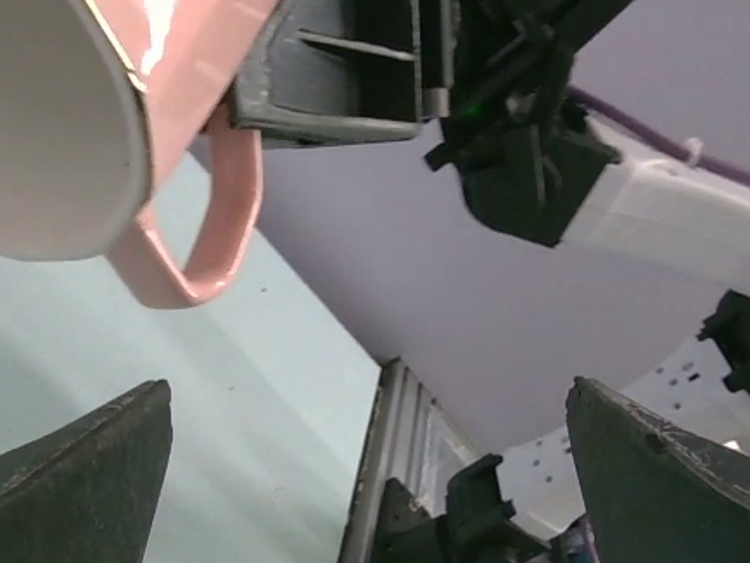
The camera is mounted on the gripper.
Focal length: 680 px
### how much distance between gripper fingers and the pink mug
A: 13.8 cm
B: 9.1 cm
B

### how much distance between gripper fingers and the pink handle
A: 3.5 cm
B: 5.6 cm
B

